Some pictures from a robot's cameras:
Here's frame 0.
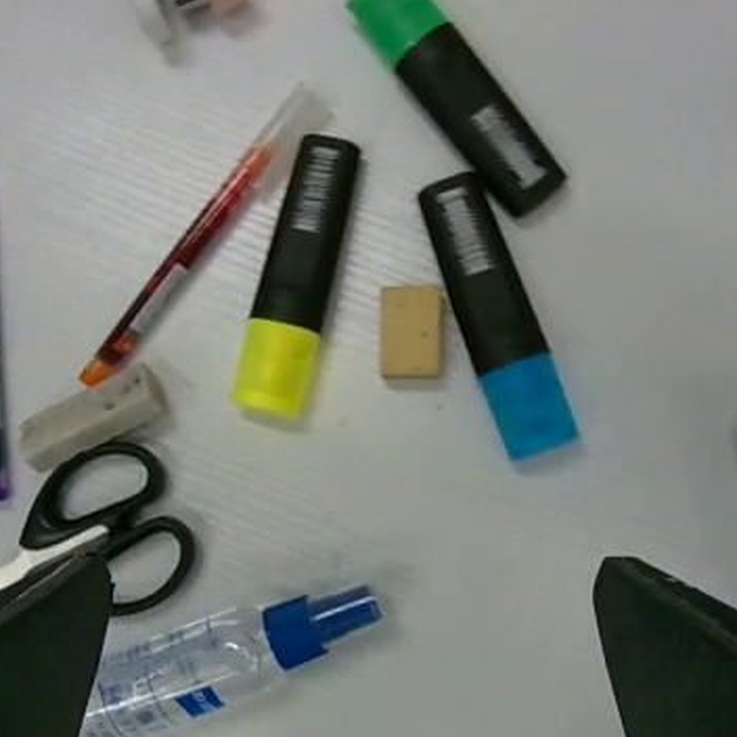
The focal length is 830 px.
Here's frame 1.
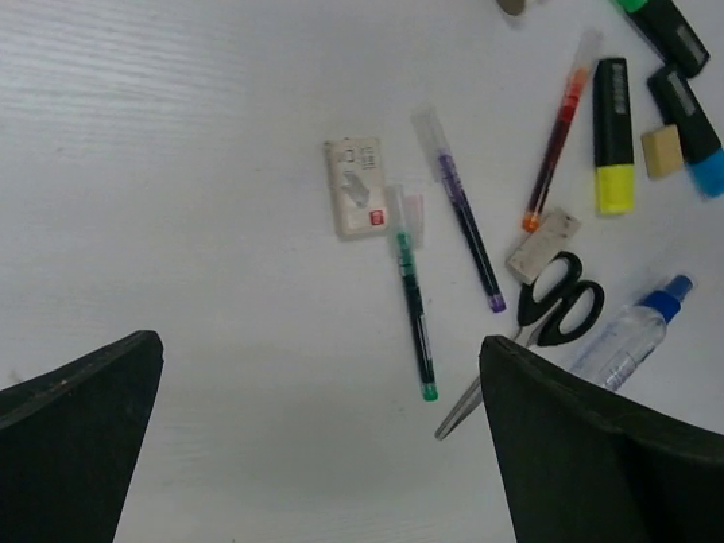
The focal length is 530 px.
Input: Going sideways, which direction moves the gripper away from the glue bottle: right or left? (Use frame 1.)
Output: left
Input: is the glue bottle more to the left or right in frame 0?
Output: left
